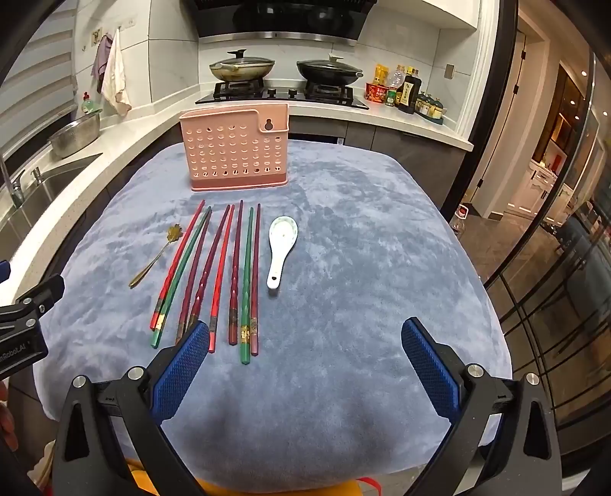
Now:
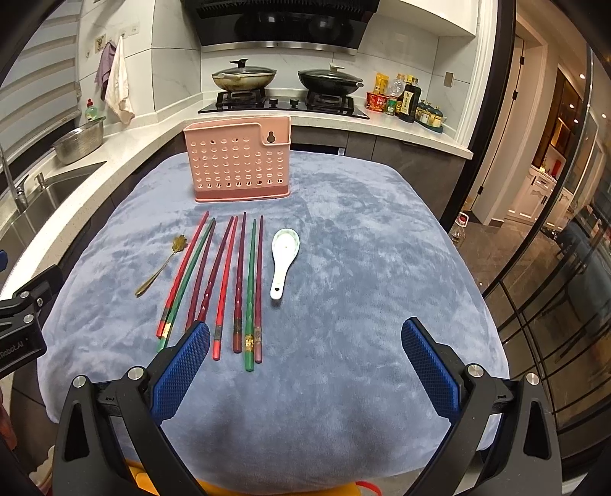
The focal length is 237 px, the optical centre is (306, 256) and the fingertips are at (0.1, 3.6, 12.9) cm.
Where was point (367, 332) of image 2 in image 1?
[368, 323]
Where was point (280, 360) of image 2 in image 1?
[278, 352]
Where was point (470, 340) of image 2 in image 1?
[473, 333]
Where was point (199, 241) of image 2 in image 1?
[195, 230]
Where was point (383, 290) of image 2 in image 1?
[384, 279]
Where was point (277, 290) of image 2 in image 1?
[274, 279]
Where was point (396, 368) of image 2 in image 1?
[398, 360]
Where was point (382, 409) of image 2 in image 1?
[384, 404]
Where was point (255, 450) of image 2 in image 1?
[251, 447]
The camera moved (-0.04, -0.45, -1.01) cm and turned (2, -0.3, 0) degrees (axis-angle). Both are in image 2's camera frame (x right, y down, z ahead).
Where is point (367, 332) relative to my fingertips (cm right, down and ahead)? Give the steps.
Match in image 1: (368, 323)
Lens distortion: small
Corrected for the turn = (368, 323) rotated by (-2, 0.3, 0) degrees = (370, 332)
Parallax in x = 370 - 367 = 3 px, too small to triangulate
Depth: about 25.1 cm
Right of the camera: about 6.9 cm
Down from the camera: about 8.5 cm
From the fingertips = (right, down, depth) - fingertips = (6.9, 8.5, 25.1) - (0.1, 3.6, 12.9) = (6.8, 4.9, 12.2) cm
Would closing now pinch that exact spot? no
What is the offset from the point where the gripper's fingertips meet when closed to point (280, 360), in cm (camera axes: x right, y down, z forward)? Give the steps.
Match in image 1: (278, 352)
Lens distortion: small
Corrected for the turn = (278, 352) rotated by (-2, 0.3, 0) degrees = (279, 362)
Parallax in y = 362 - 360 = 2 px, too small to triangulate
Depth: about 22.3 cm
Right of the camera: about -2.6 cm
Down from the camera: about 10.6 cm
From the fingertips = (right, down, depth) - fingertips = (-2.6, 10.6, 22.3) - (0.1, 3.6, 12.9) = (-2.7, 7.0, 9.4) cm
Would closing now pinch that exact spot? no
